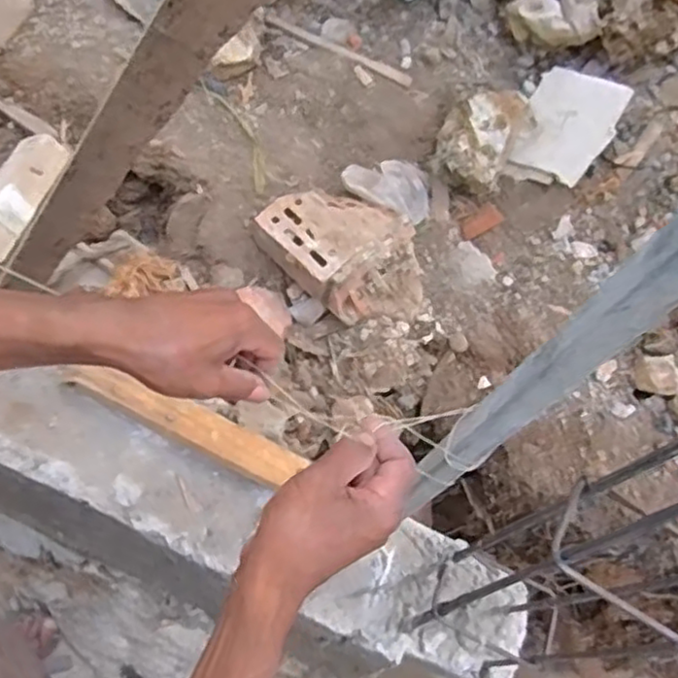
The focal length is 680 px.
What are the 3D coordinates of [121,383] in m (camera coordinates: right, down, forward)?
(-0.220, 0.045, 0.678)

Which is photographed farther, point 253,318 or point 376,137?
point 376,137

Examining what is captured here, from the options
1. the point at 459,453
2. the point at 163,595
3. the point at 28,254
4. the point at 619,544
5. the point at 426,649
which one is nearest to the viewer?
the point at 459,453

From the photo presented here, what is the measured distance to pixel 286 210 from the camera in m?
0.793

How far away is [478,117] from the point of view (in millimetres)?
853

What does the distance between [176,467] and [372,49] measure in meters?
0.610

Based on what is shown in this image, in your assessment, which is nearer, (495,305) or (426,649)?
(426,649)

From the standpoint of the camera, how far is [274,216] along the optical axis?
787mm

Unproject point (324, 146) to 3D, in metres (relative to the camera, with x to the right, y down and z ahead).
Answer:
(-0.019, -0.242, 0.888)

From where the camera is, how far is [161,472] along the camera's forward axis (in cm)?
69.8

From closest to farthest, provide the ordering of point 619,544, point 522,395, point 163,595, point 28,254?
point 522,395 → point 28,254 → point 619,544 → point 163,595

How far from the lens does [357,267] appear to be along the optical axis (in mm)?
785

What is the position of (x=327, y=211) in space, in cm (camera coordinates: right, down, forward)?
(-1.4, -14.5, 79.9)

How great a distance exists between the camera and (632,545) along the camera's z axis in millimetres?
757

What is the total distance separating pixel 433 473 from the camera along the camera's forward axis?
1.720ft

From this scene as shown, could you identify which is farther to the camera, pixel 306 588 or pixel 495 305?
pixel 495 305

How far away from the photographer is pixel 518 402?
1.338ft

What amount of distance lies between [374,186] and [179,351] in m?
0.451

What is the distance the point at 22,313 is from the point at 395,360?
48.0 centimetres

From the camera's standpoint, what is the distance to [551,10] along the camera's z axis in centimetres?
88.0

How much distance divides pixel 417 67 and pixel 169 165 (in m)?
0.349

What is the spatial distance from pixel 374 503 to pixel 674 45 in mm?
778

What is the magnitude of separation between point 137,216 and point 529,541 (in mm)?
652
